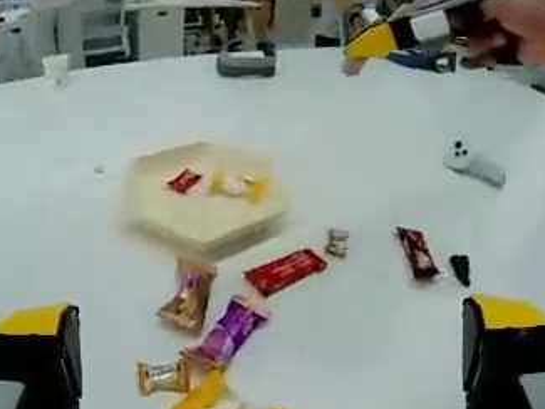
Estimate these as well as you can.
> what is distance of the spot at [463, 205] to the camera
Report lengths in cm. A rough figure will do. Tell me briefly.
The depth of the spot at [463, 205] is 51 centimetres.
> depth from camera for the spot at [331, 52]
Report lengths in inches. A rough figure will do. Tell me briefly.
The distance between the lens and the spot at [331, 52] is 51 inches.
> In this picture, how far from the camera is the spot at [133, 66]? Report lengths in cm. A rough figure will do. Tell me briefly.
In camera coordinates, the spot at [133, 66] has a depth of 93 centimetres.
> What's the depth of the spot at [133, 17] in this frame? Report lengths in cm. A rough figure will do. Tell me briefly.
Seen from the camera, the spot at [133, 17] lies at a depth of 237 centimetres.
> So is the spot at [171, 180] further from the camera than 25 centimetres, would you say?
Yes.
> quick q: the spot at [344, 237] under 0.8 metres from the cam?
Yes.
